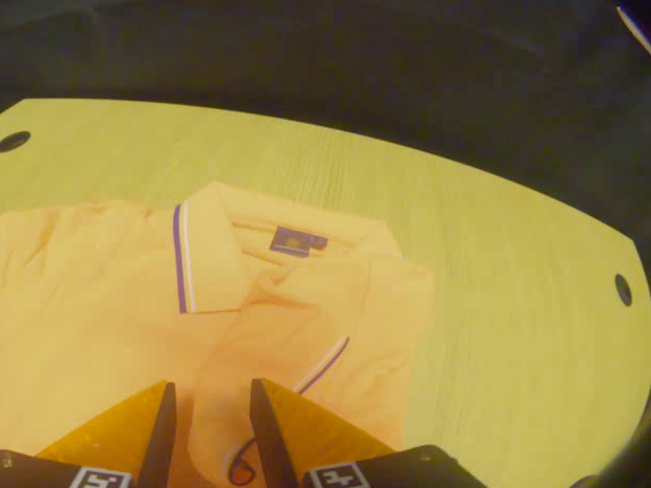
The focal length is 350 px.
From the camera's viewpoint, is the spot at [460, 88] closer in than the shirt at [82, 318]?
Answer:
No.
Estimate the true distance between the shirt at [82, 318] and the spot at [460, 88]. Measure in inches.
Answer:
18.6 inches.
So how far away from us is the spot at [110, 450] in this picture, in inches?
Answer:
2.7 inches.
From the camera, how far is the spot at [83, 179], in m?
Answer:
0.272 meters.
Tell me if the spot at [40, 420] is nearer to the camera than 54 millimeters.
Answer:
No.
